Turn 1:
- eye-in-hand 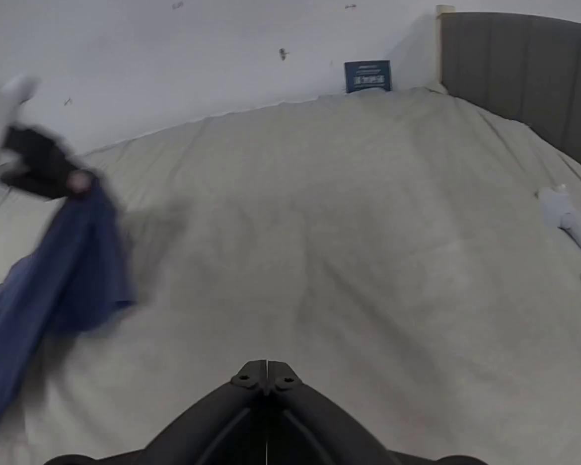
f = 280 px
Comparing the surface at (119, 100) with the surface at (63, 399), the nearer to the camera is the surface at (63, 399).
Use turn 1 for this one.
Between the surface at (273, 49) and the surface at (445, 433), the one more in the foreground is the surface at (445, 433).
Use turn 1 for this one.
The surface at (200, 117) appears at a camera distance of 1044mm.
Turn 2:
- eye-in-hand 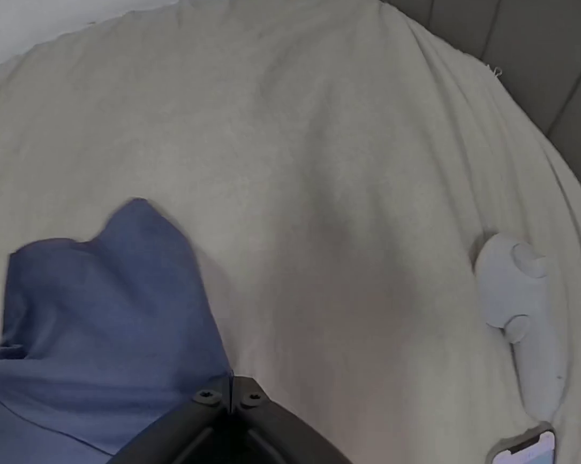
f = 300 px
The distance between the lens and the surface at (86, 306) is 163mm.
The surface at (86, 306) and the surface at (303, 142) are 212mm apart.
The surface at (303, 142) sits 256mm from the camera.
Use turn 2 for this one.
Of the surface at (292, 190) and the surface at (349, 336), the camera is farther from the surface at (292, 190).
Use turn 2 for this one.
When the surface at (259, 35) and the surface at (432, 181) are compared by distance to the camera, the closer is the surface at (432, 181).
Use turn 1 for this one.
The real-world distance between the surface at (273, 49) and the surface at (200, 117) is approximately 396mm.
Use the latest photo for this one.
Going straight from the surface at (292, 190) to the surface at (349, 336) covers 112mm.
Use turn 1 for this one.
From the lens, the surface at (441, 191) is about 373mm away.
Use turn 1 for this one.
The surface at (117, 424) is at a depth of 184mm.
